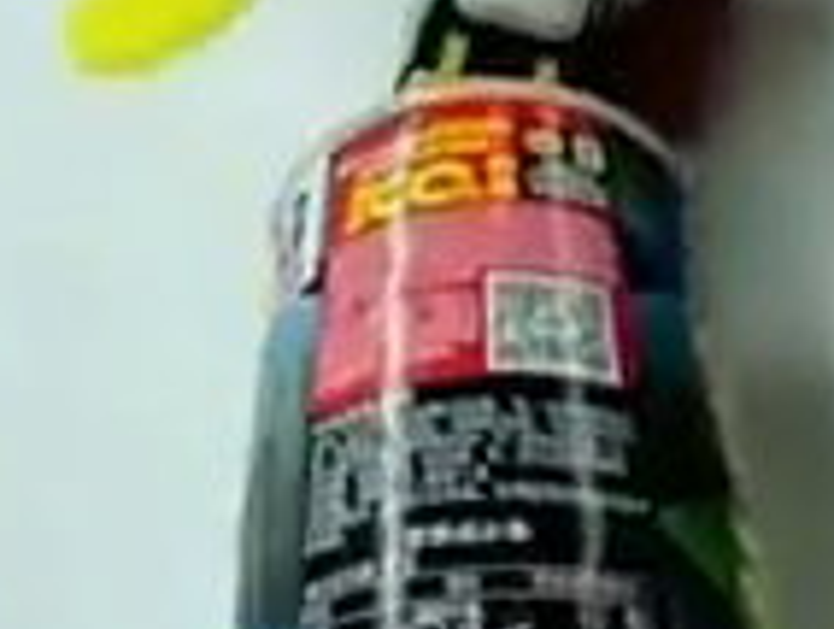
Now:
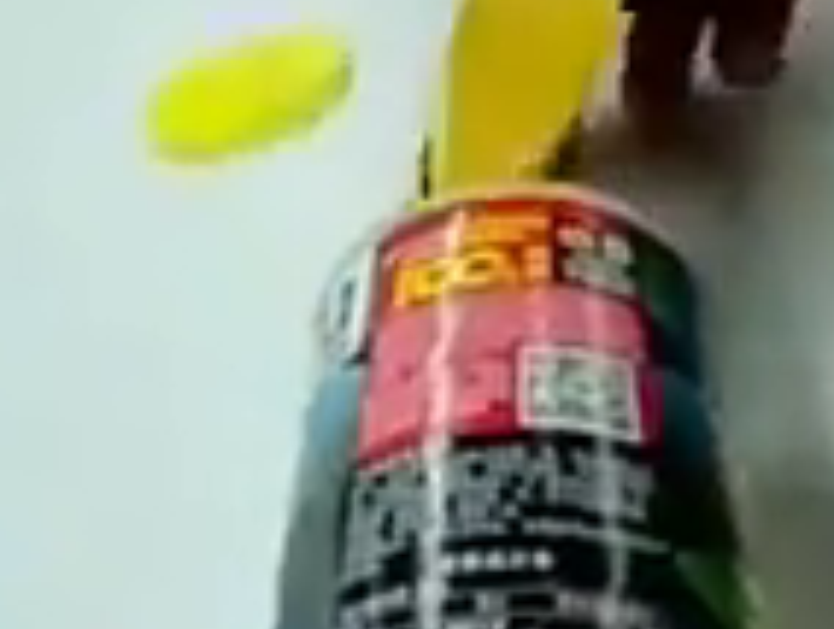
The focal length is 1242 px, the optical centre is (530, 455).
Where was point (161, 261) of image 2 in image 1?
[94, 182]
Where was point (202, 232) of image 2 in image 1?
[133, 146]
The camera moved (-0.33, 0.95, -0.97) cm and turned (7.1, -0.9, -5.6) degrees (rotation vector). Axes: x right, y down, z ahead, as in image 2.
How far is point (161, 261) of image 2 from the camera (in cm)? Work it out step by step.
Same point in image 1: (94, 182)
Lens distortion: too large to triangulate
Depth ≈ 33.1 cm
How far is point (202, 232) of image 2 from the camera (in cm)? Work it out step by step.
Same point in image 1: (133, 146)
Lens distortion: too large to triangulate
Depth ≈ 33.7 cm
